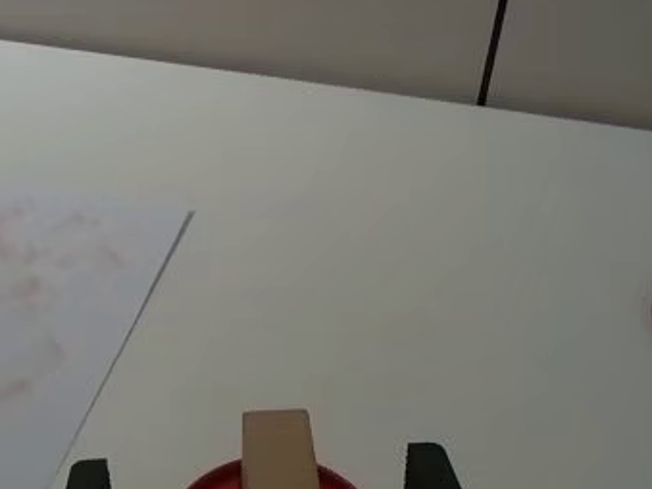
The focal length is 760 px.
> Which one is more distant from the lens: pixel 135,131 or the worktop near 395,262? Answer in a sentence.
Pixel 135,131 lies farther out.
> Give me the direct distance from pixel 49,310 to the worktop near 395,262. Tell me briefly.
Looks like 14.3 centimeters.
> Identify whichever of pixel 429,158 and pixel 612,303 lies farther from the camera. Tell me briefly.
pixel 429,158
> In three-dimensional space, how far apart are pixel 135,131 and pixel 512,453? Answer in a sentence.
That's roughly 24.5 centimeters.
> Depth check: is pixel 49,310 in front of pixel 62,414 from the camera's point of view?
no
> How far from the camera would you say pixel 535,222 is? Answer in a sentence.
Pixel 535,222 sits about 35.6 centimeters away.
> Tell me how far it is between pixel 429,158 and pixel 612,303. Tell me briefly.
Close to 12.0 centimeters.
> Camera-to-pixel 512,453 range? Tell me briefly.
Maybe 25.3 centimeters.
